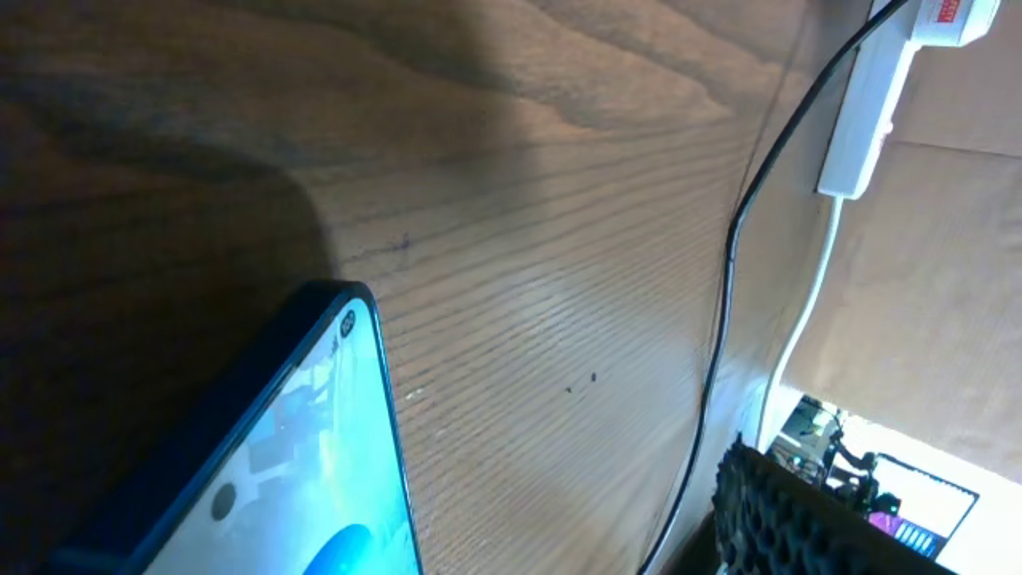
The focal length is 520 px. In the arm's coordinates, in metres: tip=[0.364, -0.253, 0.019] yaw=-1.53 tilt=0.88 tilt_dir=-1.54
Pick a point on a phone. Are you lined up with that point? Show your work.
Phone: pixel (267, 494)
Spot straight below the gripper: (401, 401)
Error right in the image ≈ -0.037 m
Error up in the image ≈ 0.017 m, after correcting for the viewing angle (in raw pixels, the point is below the landing spot)
Image right, in the arm's axes = (cos(yaw), sin(yaw)) = (cos(-1.53), sin(-1.53)) = (0.041, -0.999)
Image up, in the arm's axes = (-sin(yaw), cos(yaw)) = (0.999, 0.041)
Move = error right × image right + error up × image up = -0.037 × (0.041, -0.999) + 0.017 × (0.999, 0.041) = (0.015, 0.038) m
New position = tip + move = (0.364, -0.253) + (0.015, 0.038) = (0.379, -0.215) m
Length of the move = √(0.015² + 0.038²) = 0.041 m
Lined up (within 0.02 m)? 0.041 ≥ 0.02, so no
